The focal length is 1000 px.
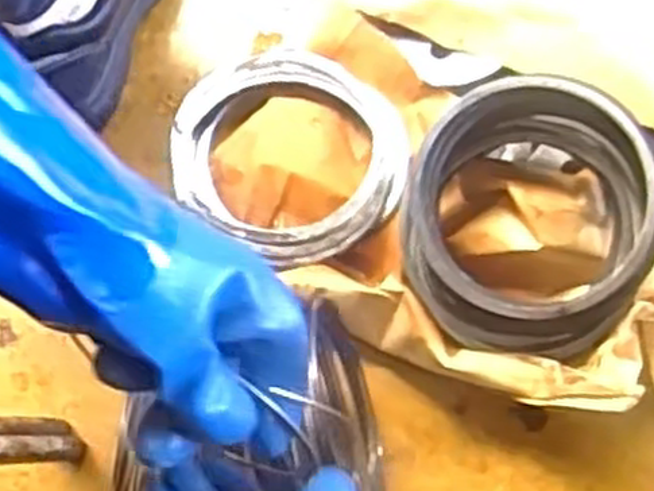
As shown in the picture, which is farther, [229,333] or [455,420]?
[455,420]

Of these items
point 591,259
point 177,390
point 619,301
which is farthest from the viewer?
point 591,259

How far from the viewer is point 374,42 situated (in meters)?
0.81

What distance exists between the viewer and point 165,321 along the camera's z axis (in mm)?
425

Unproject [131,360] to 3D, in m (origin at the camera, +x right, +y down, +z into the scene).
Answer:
(-0.086, 0.051, 0.438)

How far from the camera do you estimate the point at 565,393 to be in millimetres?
679

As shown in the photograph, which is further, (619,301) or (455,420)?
(455,420)

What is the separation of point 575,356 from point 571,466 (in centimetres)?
10.0

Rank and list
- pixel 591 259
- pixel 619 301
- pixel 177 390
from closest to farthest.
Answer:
pixel 177 390
pixel 619 301
pixel 591 259

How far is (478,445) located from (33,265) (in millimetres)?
438

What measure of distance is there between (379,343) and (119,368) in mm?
319

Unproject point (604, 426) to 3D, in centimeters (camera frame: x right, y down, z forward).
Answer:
(20.7, 13.5, 73.8)

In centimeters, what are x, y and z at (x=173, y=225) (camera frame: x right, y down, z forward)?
(-6.8, -0.9, 44.1)

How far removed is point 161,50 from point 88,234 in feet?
1.51

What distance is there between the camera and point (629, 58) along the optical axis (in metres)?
0.76

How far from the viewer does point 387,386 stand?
29.64 inches

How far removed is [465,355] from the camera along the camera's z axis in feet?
2.29

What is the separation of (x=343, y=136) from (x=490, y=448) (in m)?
0.27

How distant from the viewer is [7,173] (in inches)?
14.70

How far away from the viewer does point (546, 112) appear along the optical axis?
70.4cm

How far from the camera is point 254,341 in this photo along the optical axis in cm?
45.9

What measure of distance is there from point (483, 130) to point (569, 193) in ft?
0.28
